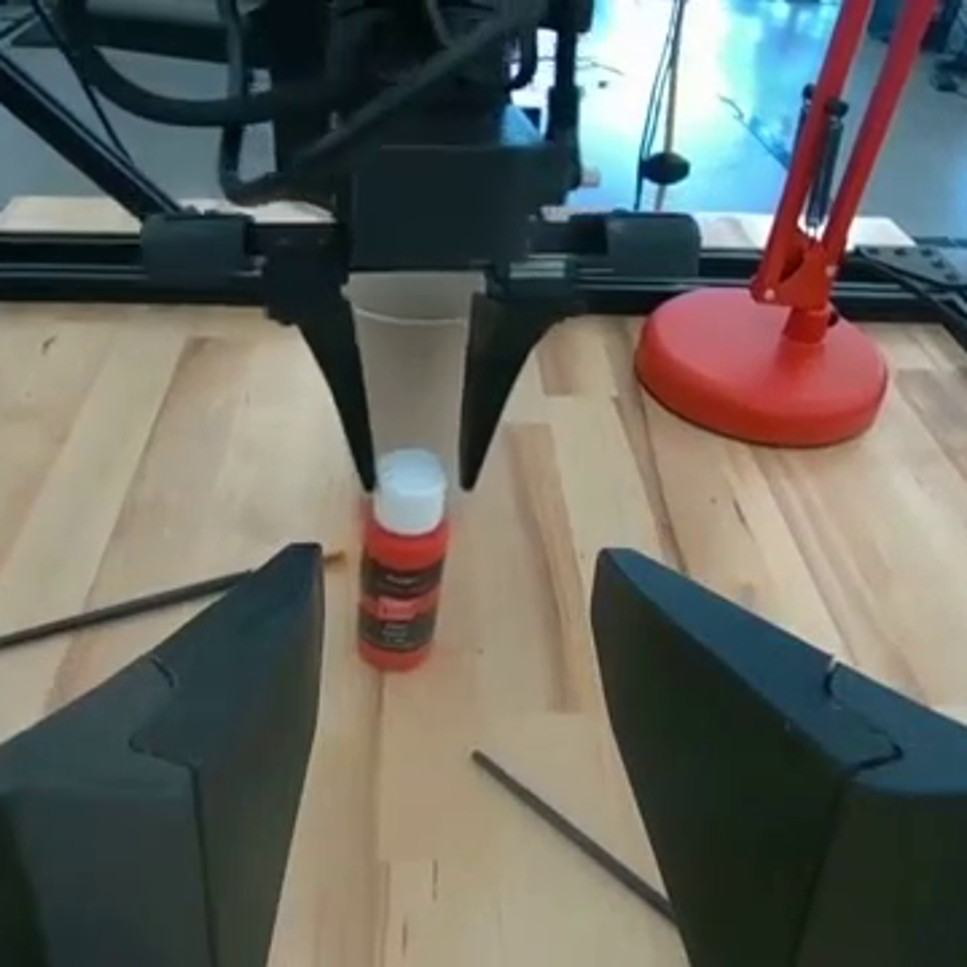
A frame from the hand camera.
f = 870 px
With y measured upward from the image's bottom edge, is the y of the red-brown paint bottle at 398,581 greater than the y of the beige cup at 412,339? No
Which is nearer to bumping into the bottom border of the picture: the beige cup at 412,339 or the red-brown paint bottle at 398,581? The red-brown paint bottle
